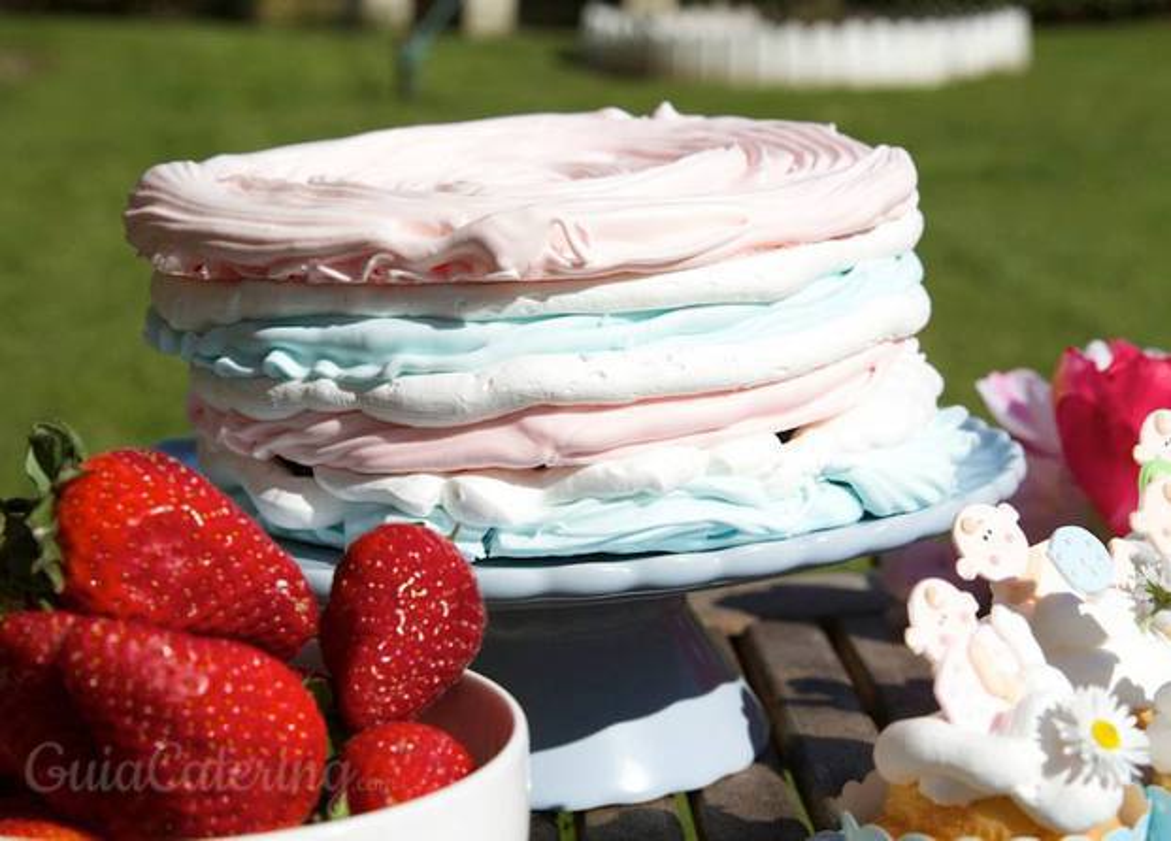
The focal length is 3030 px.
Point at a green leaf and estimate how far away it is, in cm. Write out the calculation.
Pixel: (53, 455)
Edge pixels: (44, 494), (59, 423)
Span in pixels = √((59 - 44)² + (494 - 423)²) = 73 px
True span ≈ 1.7 cm
Depth = focal length × true span / span in pixels = 3030 × 1.7 / 73 = 70.6 cm
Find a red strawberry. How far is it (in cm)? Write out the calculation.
Pixel: (398, 625)
Edge pixels: (368, 726), (427, 528)
Span in pixels = √((427 - 368)² + (726 - 528)²) = 207 px
True span ≈ 4.9 cm
Depth = focal length × true span / span in pixels = 3030 × 4.9 / 207 = 71.7 cm
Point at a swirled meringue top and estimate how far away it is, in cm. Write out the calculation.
Pixel: (517, 202)
Edge pixels: (127, 219), (913, 180)
Span in pixels = √((913 - 127)² + (219 - 180)²) = 787 px
True span ≈ 22.2 cm
Depth = focal length × true span / span in pixels = 3030 × 22.2 / 787 = 85.5 cm
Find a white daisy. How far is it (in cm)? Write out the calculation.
Pixel: (1100, 738)
Edge pixels: (1066, 698), (1136, 777)
Span in pixels = √((1136 - 1066)² + (777 - 698)²) = 106 px
True span ≈ 2.5 cm
Depth = focal length × true span / span in pixels = 3030 × 2.5 / 106 = 71.5 cm
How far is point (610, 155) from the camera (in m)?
0.965
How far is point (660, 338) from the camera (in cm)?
82.9
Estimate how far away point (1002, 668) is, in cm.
74.5
